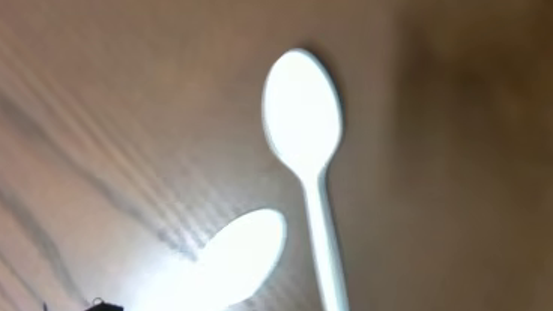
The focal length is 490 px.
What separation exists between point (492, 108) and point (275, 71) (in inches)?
4.77

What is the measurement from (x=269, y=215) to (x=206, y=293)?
57 mm

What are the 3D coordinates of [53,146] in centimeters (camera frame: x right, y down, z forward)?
(-12.2, -0.5, 29.3)

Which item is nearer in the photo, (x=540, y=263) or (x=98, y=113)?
(x=540, y=263)

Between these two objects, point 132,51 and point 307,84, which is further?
point 132,51

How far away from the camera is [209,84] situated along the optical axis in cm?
27.9

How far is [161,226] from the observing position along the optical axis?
28.7 centimetres

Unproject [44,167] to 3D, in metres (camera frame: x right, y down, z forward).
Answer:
(-0.128, 0.007, 0.295)

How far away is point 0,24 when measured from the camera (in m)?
0.294

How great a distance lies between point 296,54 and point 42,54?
14.1 cm

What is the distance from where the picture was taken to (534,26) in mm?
252

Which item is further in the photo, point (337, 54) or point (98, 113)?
point (98, 113)

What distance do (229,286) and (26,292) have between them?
0.116 meters

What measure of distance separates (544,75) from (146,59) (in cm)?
22.1

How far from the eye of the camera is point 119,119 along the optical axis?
0.942 ft

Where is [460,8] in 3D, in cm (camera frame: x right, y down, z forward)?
(10.1, -8.2, 25.8)

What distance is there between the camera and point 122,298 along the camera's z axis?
0.958 ft

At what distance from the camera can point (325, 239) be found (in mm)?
272

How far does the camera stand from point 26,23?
0.958ft

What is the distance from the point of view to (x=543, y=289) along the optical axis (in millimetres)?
258

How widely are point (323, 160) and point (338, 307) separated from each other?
3.31 inches
